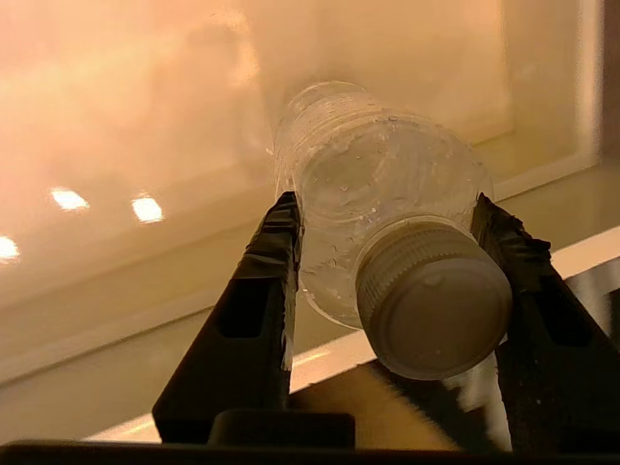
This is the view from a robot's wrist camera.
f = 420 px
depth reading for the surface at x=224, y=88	243 mm.
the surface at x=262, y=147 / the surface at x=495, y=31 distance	167 mm.
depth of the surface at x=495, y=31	254 mm.
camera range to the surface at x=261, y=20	233 mm.
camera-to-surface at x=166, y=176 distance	255 mm.
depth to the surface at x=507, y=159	251 mm.
